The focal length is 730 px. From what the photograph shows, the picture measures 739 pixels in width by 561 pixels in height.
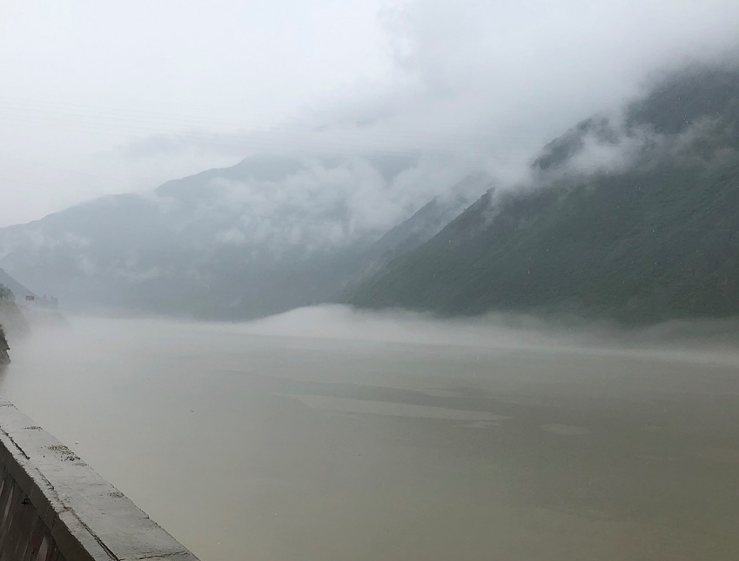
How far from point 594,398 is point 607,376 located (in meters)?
16.7

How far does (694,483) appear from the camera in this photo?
1737cm

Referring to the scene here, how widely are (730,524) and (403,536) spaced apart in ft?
21.4

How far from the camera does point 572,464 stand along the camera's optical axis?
18.8m

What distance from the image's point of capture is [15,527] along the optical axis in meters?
4.21

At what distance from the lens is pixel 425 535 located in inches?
485

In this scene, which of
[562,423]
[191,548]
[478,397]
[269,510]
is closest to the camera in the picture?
[191,548]

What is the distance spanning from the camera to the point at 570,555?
11.7 m

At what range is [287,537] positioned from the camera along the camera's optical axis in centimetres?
1187

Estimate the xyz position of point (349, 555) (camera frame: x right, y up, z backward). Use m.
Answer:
(-0.31, -4.22, -11.12)

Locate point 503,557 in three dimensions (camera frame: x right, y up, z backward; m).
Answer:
(2.10, -4.35, -11.46)

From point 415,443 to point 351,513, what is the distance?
7.63 metres

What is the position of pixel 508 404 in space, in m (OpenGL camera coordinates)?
(5.88, -5.23, -30.88)

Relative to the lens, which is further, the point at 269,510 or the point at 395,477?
the point at 395,477

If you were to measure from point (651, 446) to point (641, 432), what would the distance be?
2.66m

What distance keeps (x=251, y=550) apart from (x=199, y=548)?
0.80 meters

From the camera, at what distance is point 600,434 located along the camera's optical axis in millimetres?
23688

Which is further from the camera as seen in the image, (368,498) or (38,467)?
(368,498)

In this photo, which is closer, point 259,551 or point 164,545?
point 164,545

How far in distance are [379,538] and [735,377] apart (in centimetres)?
4888

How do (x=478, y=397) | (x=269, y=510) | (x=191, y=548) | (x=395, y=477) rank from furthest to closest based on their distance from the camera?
(x=478, y=397), (x=395, y=477), (x=269, y=510), (x=191, y=548)

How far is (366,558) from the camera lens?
11.0m

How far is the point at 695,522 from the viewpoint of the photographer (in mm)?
13966
